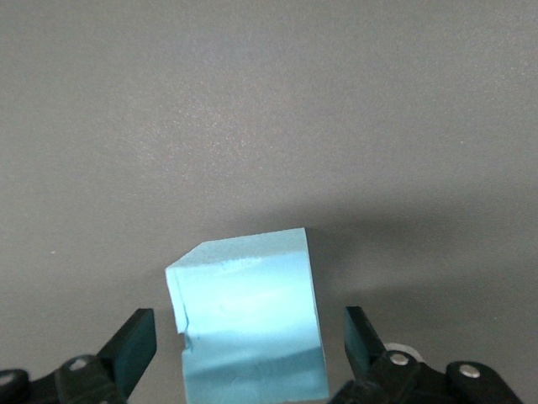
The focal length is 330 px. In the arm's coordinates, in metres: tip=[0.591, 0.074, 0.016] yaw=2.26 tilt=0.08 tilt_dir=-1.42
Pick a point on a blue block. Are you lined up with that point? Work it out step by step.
Blue block: pixel (241, 290)
Where the gripper would land: (251, 328)
Offset right in the picture ≈ 0.003 m
Offset up in the picture ≈ 0.033 m
Picture right, in the arm's axes = (cos(yaw), sin(yaw)) = (cos(2.26), sin(2.26)) = (-0.636, 0.772)
Picture up, in the arm's axes = (-sin(yaw), cos(yaw)) = (-0.772, -0.636)
Move = offset right × picture right + offset up × picture up = 0.003 × (-0.636, 0.772) + 0.033 × (-0.772, -0.636) = (-0.027, -0.019) m
New position = tip + move = (0.591, 0.074) + (-0.027, -0.019) = (0.564, 0.055) m
Length of the move = √((-0.027)² + (-0.019)²) = 0.033 m
Lined up (within 0.02 m)? 0.033 ≥ 0.02, so no
